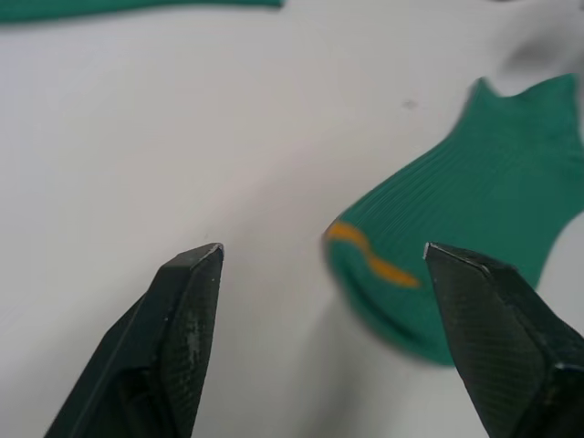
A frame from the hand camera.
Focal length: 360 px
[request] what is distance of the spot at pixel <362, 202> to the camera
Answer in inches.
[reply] I'd estimate 6.6 inches.
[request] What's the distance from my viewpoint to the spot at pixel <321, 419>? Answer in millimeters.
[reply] Its depth is about 111 millimeters.
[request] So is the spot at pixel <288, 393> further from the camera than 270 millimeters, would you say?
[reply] no
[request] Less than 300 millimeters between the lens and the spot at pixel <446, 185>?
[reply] yes
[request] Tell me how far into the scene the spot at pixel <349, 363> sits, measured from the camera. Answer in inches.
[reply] Depth: 4.9 inches.
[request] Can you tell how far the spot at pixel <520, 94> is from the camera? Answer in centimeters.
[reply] Roughly 25.2 centimeters.
